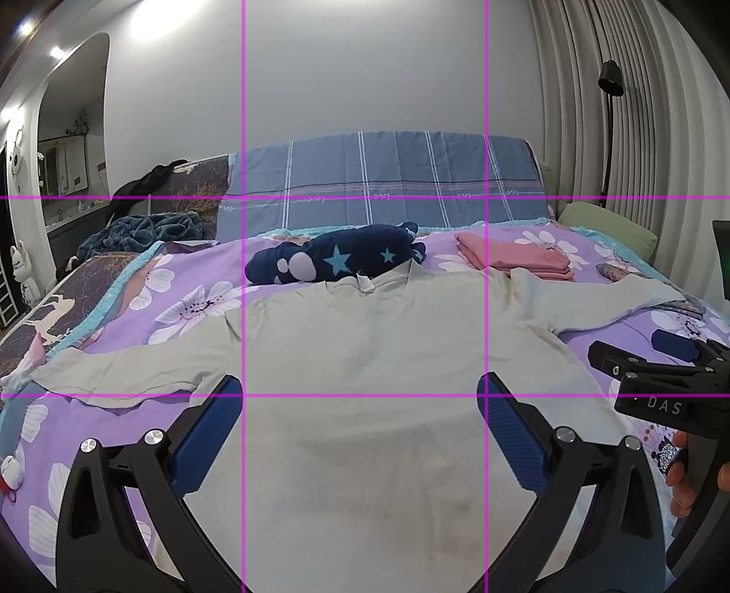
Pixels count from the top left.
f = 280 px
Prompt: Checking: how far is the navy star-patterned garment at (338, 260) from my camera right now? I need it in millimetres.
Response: 512

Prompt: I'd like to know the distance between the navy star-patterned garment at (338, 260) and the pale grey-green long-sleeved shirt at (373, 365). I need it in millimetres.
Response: 258

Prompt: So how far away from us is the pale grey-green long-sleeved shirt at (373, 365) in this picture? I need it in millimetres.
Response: 305

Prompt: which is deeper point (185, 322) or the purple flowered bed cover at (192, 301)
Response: purple flowered bed cover at (192, 301)

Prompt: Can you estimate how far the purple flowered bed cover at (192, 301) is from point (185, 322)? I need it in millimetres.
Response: 82

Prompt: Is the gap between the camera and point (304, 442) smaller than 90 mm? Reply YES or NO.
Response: NO.

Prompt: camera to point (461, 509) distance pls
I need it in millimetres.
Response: 153

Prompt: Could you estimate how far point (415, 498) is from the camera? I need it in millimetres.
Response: 168

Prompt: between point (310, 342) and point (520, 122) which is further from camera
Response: point (520, 122)

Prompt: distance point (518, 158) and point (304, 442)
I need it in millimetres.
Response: 1451

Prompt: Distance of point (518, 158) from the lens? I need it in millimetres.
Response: 1108

